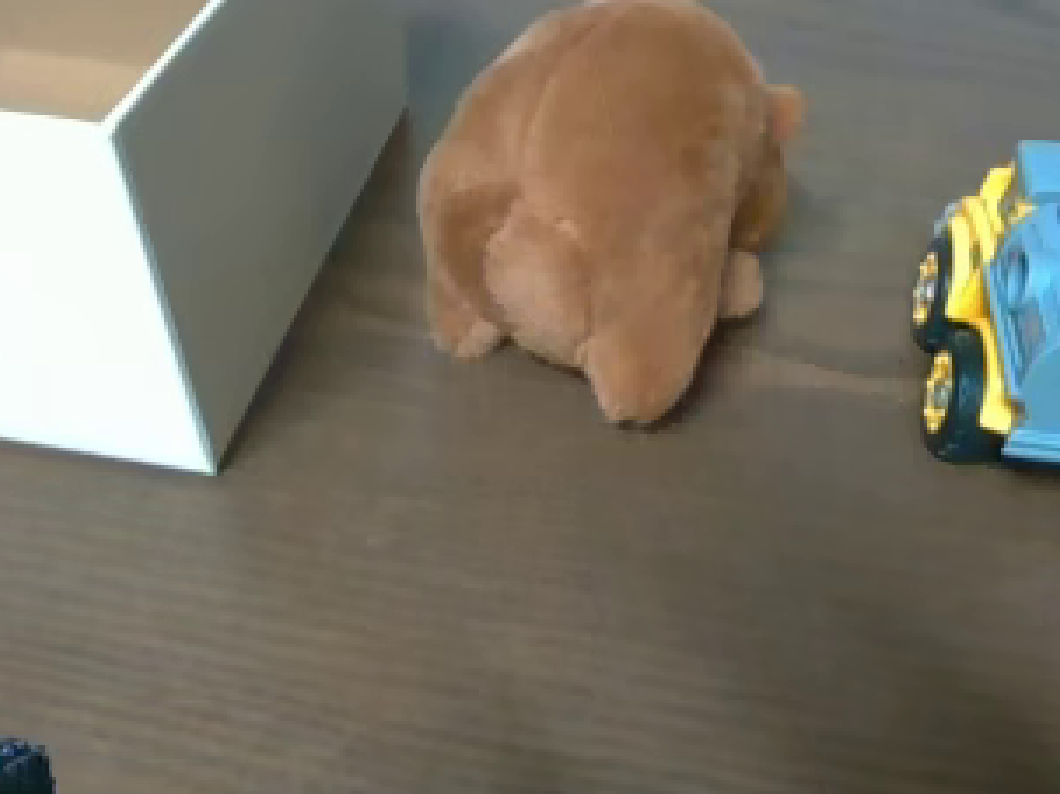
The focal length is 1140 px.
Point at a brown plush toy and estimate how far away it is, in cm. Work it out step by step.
Position in the image: (603, 176)
Opposite edges: (542, 356), (689, 0)
Apparent span = sqrt((689 - 542)^2 + (356 - 0)^2) = 385 px
True span: about 9.9 cm
Depth = focal length * true span / apparent span = 1140 * 9.9 / 385 = 29.3 cm
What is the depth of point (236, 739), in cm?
24.2
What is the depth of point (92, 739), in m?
0.24
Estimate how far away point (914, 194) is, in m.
0.39
